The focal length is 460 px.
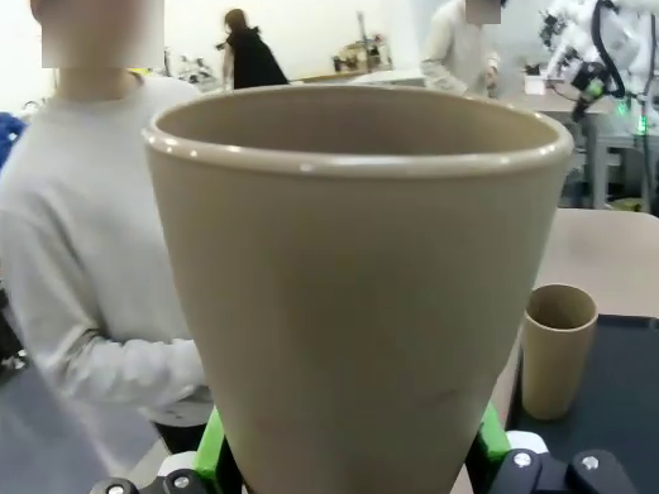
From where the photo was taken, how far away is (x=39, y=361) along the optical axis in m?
0.55

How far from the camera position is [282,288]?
0.199ft

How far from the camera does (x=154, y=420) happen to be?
70.5 cm

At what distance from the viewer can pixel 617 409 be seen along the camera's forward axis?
18.96 inches

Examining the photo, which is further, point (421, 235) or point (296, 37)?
point (296, 37)

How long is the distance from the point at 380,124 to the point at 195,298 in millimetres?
68

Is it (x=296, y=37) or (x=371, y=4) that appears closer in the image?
(x=371, y=4)

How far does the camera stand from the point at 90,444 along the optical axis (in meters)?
1.74

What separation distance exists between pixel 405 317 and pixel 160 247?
61.0 cm

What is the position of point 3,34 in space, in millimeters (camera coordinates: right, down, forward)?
(-4317, -2767, 4458)

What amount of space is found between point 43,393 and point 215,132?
2648mm

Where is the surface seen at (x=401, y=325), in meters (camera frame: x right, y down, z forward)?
(0.010, 0.011, 0.063)

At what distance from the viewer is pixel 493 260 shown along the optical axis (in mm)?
62

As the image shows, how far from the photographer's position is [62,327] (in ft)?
1.79

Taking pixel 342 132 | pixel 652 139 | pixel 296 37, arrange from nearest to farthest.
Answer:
pixel 342 132 → pixel 652 139 → pixel 296 37

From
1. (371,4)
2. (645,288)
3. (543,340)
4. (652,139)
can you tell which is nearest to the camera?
(543,340)

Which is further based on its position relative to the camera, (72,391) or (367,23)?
(367,23)

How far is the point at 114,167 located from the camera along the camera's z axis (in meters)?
0.56

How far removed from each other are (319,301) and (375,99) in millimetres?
71

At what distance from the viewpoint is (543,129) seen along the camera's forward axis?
82 millimetres

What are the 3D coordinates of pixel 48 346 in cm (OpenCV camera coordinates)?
(-39.1, 13.6, 54.4)

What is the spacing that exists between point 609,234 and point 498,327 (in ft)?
3.13

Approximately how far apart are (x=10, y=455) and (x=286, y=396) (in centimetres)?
246.5
